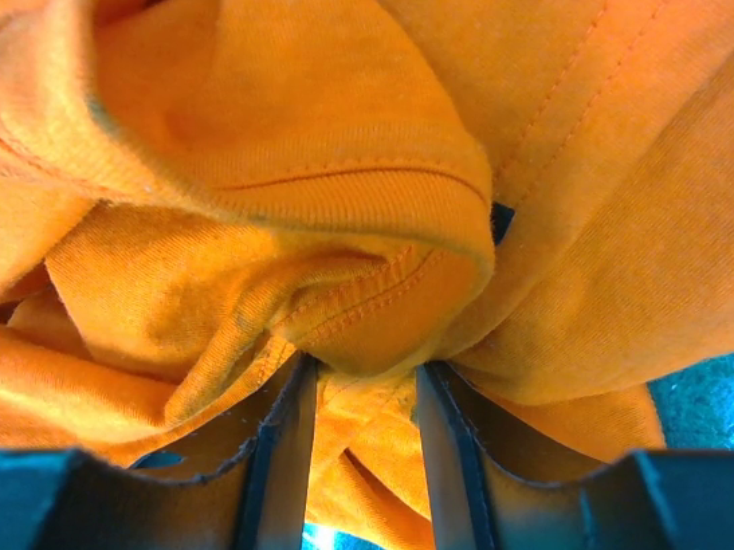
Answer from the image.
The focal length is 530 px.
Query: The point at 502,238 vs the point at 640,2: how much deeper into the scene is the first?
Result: 22 millimetres.
